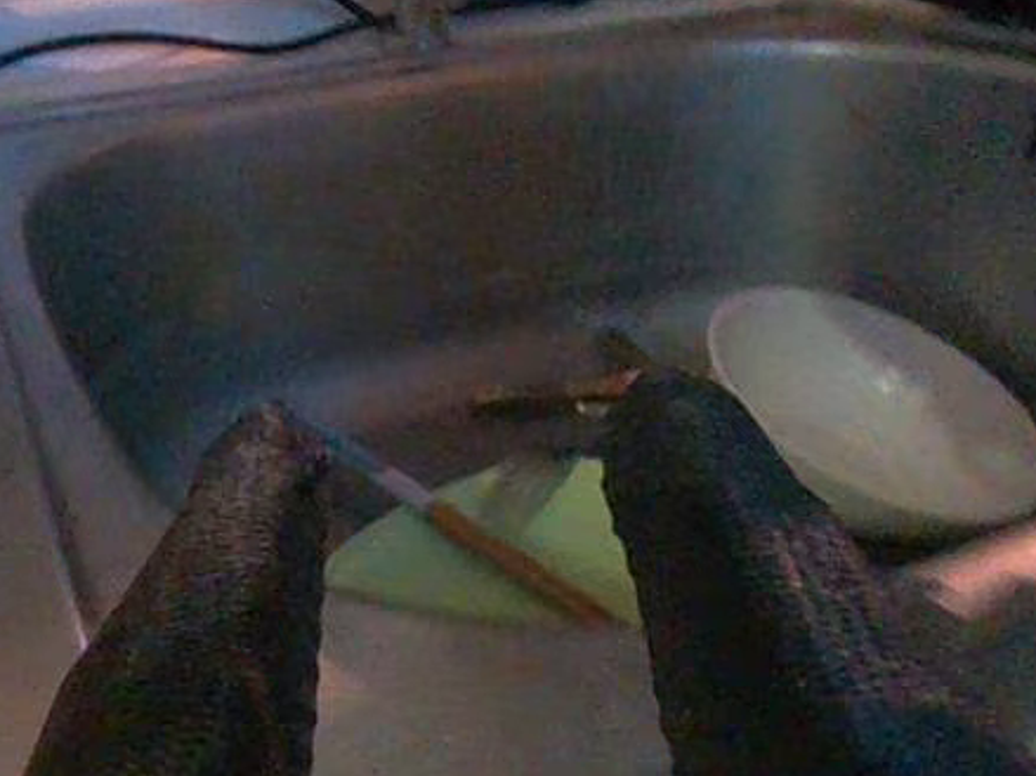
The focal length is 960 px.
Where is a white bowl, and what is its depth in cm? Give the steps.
Location: (888, 421)
Endpoints: (759, 290), (992, 524)
Size in the image = sqrt((992 - 759)**2 + (524 - 290)**2) = 330 px
Actual size ~ 16.6 cm
Depth = focal length * actual size / size in the image = 960 * 16.6 / 330 = 48.3 cm
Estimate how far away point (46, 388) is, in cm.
23.3
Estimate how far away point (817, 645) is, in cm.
6.3
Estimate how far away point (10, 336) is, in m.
0.257
